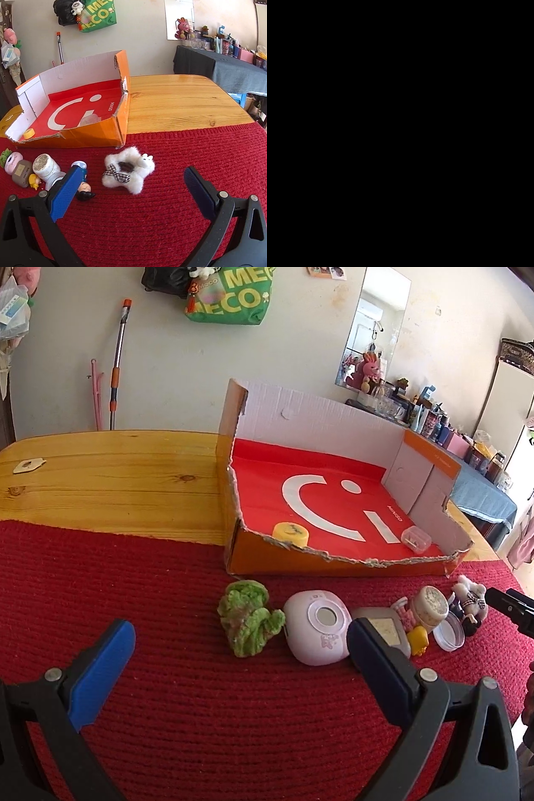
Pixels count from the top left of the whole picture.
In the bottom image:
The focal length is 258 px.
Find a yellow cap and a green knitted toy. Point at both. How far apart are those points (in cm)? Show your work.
Yellow cap: at (290, 532), depth ≈ 20.1 cm
Green knitted toy: at (248, 622), depth ≈ 13.2 cm
Offset across the image ≈ 6.2 cm
Depth offset = 20.1 - 13.2 = 6.9 cm
Straight-line distance = √(offset across the image² + depth offset²) = √(6.2² + 6.9²) = 9.3 cm
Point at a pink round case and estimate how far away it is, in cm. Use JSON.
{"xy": [317, 626], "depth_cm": 14.1}
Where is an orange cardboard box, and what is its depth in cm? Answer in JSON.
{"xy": [328, 564], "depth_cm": 16.6}
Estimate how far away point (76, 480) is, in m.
0.252
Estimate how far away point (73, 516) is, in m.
0.209
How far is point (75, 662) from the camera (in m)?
0.068
